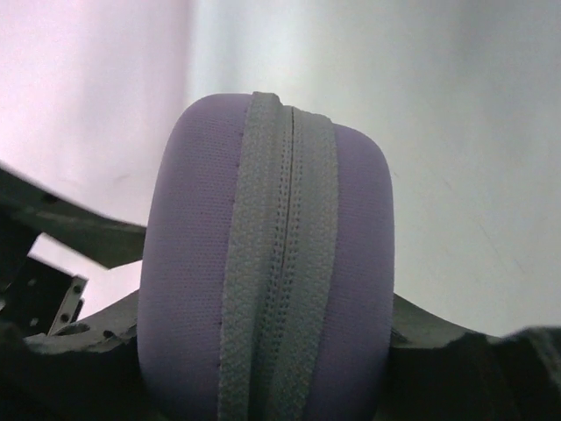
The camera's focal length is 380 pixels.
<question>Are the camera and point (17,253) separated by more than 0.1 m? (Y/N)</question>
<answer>Y</answer>
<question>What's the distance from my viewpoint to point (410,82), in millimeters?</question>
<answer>Maybe 318 mm.</answer>
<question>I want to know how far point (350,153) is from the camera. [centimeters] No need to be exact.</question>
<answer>7 cm.</answer>
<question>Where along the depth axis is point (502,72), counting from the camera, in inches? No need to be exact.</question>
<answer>Maybe 10 in.</answer>
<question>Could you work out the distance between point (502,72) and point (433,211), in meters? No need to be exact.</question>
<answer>Roughly 0.11 m.</answer>
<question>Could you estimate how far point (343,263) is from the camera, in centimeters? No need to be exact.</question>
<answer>I'd say 6 cm.</answer>
